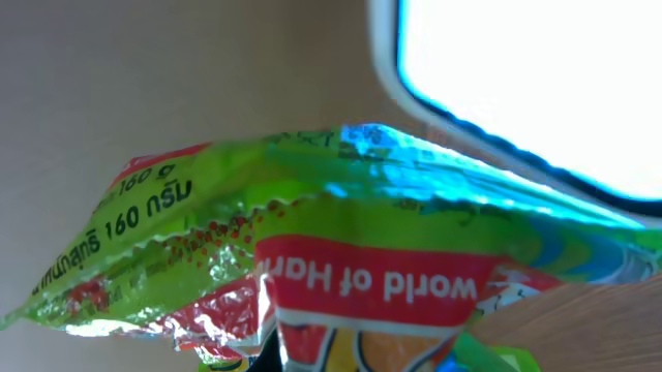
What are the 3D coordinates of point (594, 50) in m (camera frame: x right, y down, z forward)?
(0.053, -0.027, 0.066)

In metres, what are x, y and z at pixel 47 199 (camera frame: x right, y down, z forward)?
(-0.194, 0.011, 0.230)

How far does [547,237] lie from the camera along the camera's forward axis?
6.1cm

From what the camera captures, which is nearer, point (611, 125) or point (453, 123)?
point (611, 125)

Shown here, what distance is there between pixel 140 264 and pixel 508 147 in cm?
10.5

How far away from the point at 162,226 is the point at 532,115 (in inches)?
3.74

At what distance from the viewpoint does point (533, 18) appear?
0.07 meters

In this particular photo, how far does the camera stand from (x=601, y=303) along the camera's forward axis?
0.695ft

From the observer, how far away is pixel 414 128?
292 mm

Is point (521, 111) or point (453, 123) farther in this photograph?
point (453, 123)

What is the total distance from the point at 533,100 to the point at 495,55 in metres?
0.01

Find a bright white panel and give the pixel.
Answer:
[538, 84]

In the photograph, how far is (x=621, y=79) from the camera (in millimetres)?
66

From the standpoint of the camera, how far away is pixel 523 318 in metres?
0.32

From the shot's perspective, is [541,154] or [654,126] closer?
[654,126]

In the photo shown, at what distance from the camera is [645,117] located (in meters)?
0.07

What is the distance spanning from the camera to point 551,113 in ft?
0.27

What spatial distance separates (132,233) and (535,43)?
0.328 feet
